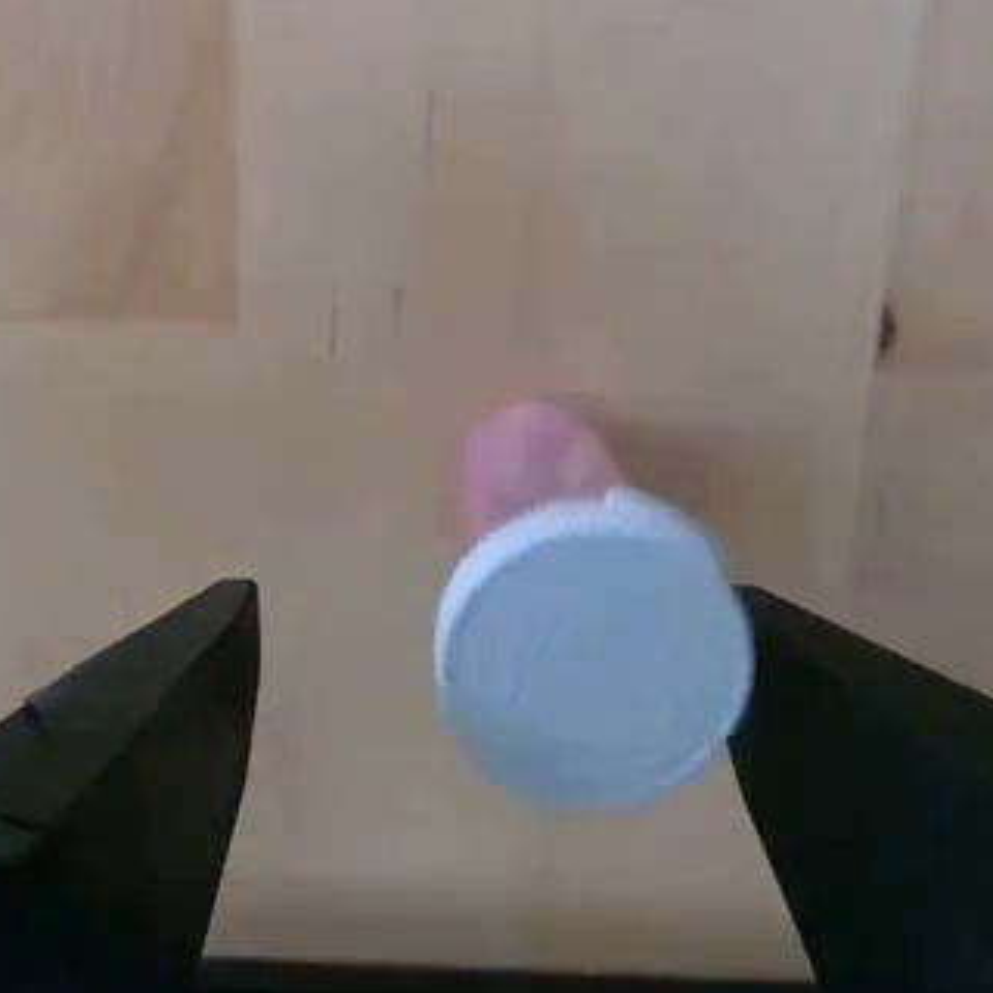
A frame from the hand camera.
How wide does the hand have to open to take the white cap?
1.1 inches.
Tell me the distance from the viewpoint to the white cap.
3.4 inches.
